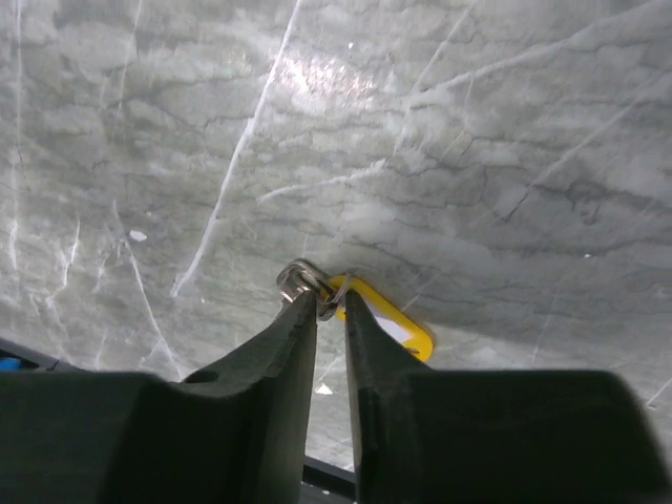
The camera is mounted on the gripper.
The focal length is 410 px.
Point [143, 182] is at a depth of 6in.
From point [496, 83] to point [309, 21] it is 2in.
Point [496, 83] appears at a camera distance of 4in.
